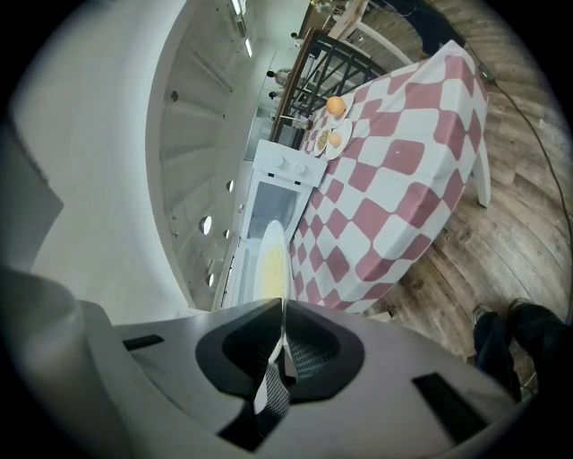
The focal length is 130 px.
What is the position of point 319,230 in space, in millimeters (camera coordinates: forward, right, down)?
(437, 110, 5)

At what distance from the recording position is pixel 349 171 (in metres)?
0.33

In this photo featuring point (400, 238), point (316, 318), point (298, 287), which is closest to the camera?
point (316, 318)

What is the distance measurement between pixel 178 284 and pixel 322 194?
2.81 m

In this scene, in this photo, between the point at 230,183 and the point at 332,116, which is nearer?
the point at 332,116

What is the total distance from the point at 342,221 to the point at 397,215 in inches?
6.01

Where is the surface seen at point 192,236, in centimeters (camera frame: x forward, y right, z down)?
(373.0, -291.9, 21.7)

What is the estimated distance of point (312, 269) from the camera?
1.403ft

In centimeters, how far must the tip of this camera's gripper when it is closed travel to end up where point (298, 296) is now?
41.9

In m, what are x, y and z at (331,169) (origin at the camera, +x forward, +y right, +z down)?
(0.424, 0.156, -0.201)

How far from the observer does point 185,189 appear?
10.323 feet

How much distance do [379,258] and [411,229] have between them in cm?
7.4

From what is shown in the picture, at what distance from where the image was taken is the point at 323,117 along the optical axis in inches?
22.01

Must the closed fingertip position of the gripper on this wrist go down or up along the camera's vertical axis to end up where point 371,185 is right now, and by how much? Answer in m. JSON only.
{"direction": "up", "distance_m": 0.146}

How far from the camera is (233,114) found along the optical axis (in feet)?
11.48

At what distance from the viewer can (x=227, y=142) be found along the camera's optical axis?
403.5cm

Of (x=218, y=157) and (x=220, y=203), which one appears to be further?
(x=220, y=203)

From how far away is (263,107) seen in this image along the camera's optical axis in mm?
3691

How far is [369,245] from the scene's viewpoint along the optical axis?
23.7 cm

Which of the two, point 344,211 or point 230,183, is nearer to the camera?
point 344,211

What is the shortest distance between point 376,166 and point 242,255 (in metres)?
0.54

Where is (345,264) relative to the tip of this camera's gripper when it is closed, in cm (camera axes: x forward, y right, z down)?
(18.4, 14.3, 2.9)

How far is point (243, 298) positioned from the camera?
1.364ft

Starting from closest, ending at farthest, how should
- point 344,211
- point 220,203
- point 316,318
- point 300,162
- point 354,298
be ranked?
point 316,318 < point 354,298 < point 344,211 < point 300,162 < point 220,203

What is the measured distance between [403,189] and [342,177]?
207 millimetres

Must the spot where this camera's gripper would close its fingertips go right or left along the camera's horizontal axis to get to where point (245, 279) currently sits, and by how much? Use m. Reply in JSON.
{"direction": "left", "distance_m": 0.142}

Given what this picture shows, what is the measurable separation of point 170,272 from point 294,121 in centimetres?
258.9
